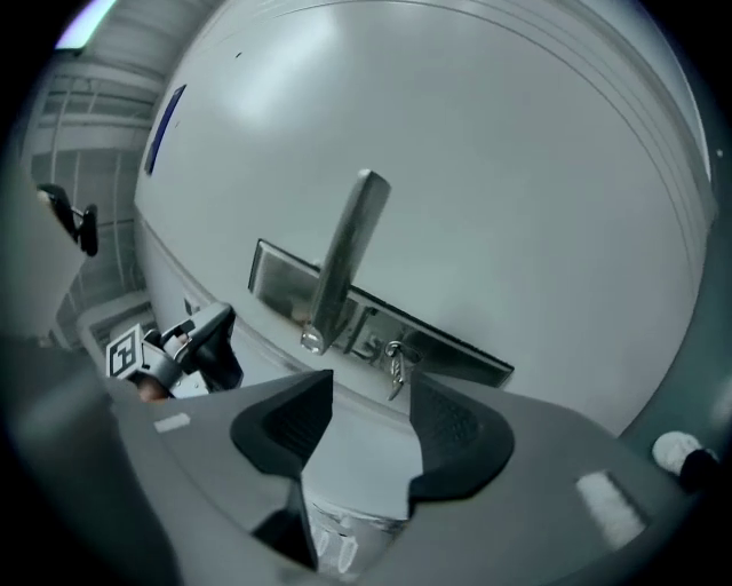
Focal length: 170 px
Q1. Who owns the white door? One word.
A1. Unknown

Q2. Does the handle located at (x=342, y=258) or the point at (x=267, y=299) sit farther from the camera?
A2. the point at (x=267, y=299)

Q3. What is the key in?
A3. The lock on the metal plate

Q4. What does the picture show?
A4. A fisheye view of a gripper's dark jaws in front of a white door with a metal lever handle and a key in its lock, with another gripper-like device to the left.

